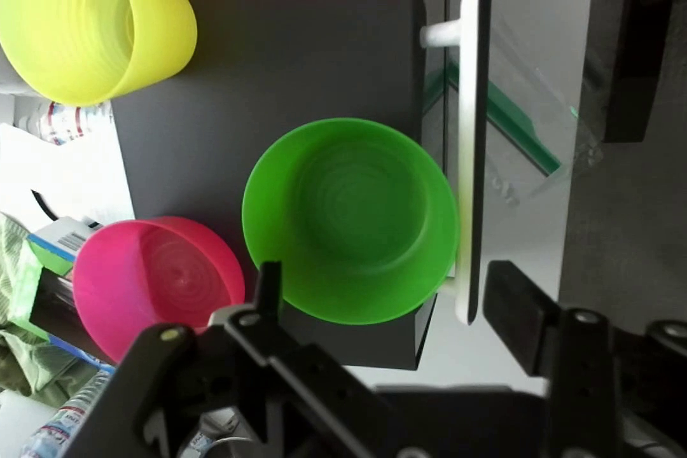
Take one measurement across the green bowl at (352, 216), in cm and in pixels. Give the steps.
Physical span: about 11.9 cm
Opposite edges: (284, 135), (417, 307)
Span in the image = sqrt((417 - 284)^2 + (307 - 135)^2) = 217 px
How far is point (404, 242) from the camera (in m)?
0.296
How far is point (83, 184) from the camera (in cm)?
53.0
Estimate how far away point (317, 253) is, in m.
0.314
